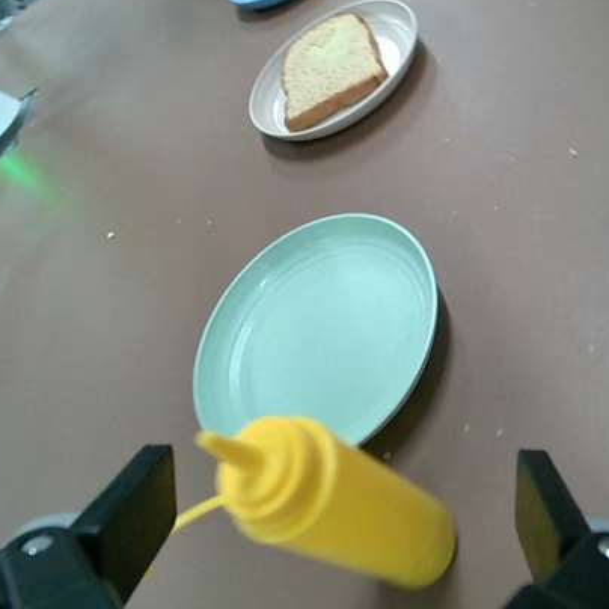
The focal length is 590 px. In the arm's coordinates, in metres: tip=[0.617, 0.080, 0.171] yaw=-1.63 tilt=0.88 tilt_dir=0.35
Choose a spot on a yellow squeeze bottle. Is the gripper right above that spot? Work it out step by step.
Yellow squeeze bottle: at (303, 492)
Where the gripper would land: (525, 564)
Error right in the image ≈ -0.038 m
Error up in the image ≈ 0.006 m
Image right, in the arm's axes = (cos(yaw), sin(yaw)) = (cos(-1.63), sin(-1.63)) = (-0.059, -0.998)
Image up, in the arm's axes = (-sin(yaw), cos(yaw)) = (0.998, -0.059)
Move = error right × image right + error up × image up = -0.038 × (-0.059, -0.998) + 0.006 × (0.998, -0.059) = (0.008, 0.038) m
Goal = tip + move = (0.617, 0.080) + (0.008, 0.038) = (0.625, 0.118) m
Distance to move = √(0.008² + 0.038²) = 0.039 m
Lined up (within 0.02 m)? 0.039 ≥ 0.02, so no
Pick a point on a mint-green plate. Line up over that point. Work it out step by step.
Mint-green plate: at (320, 333)
Where the gripper would land: (525, 564)
Error right in the image ≈ -0.125 m
Error up in the image ≈ 0.164 m
Image right, in the arm's axes = (cos(yaw), sin(yaw)) = (cos(-1.63), sin(-1.63)) = (-0.059, -0.998)
Image up, in the arm's axes = (-sin(yaw), cos(yaw)) = (0.998, -0.059)
Move = error right × image right + error up × image up = -0.125 × (-0.059, -0.998) + 0.164 × (0.998, -0.059) = (0.171, 0.115) m
Goal = tip + move = (0.617, 0.080) + (0.171, 0.115) = (0.788, 0.195) m
Distance to move = √(0.171² + 0.115²) = 0.206 m
Lined up to begin with (within 0.02 m)? 0.206 ≥ 0.02, so no
